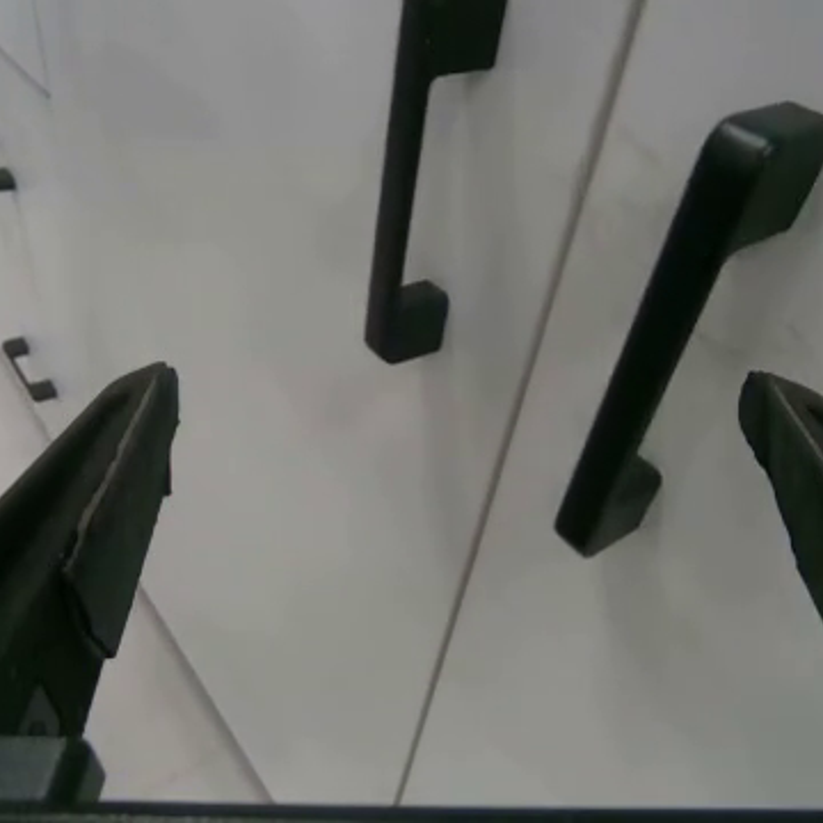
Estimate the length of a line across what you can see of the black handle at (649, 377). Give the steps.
Real size ≈ 10.0 cm
Edge pixels: (566, 541), (789, 103)
Apparent size = sqrt((789 - 566)^2 + (541 - 103)^2) = 492 px
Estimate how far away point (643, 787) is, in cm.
21.8
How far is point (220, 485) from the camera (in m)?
0.43
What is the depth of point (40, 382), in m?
0.75
